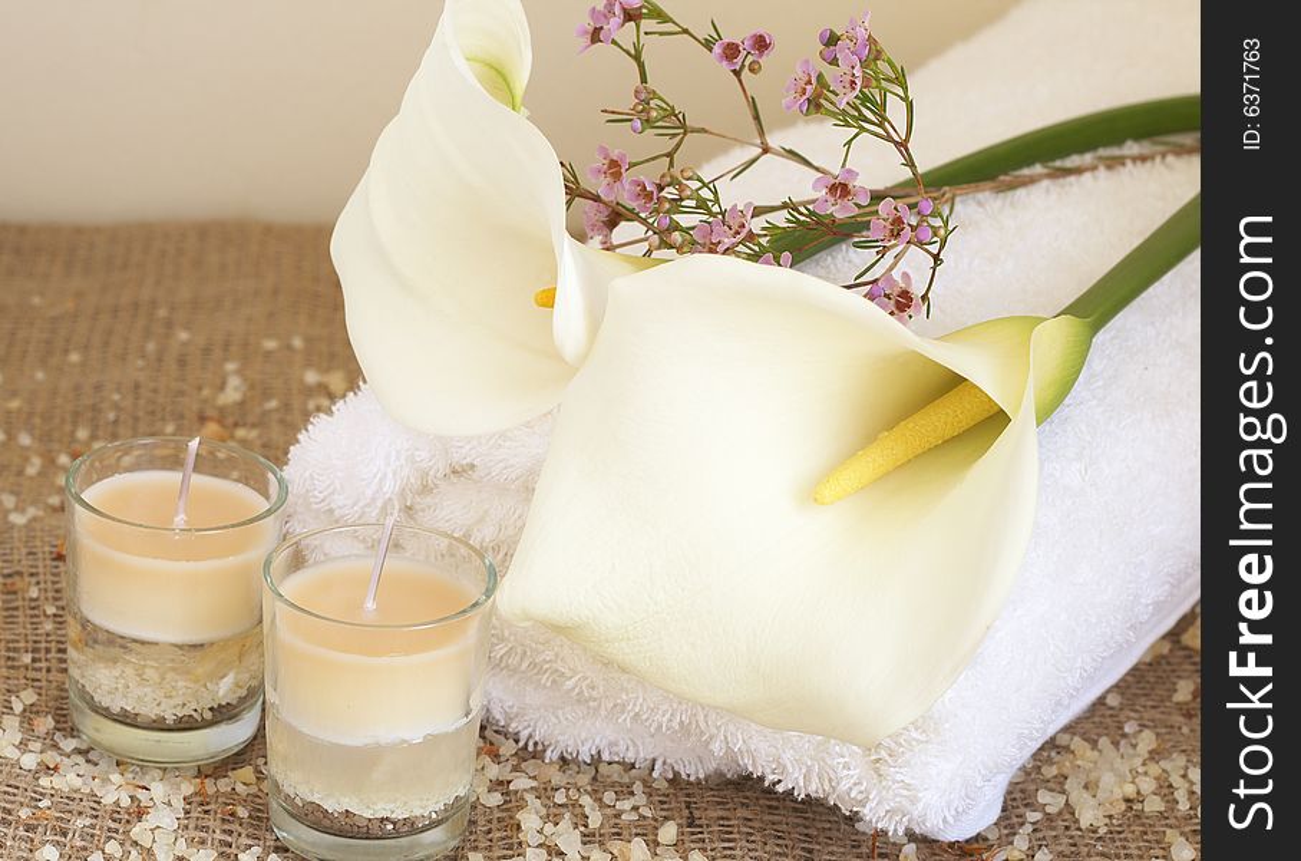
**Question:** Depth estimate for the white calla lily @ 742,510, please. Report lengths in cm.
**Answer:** 49.8 cm

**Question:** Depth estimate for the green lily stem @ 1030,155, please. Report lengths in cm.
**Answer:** 67.7 cm

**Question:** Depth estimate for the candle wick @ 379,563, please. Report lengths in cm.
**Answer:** 55.0 cm

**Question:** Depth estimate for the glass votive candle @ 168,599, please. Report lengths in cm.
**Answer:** 56.2 cm

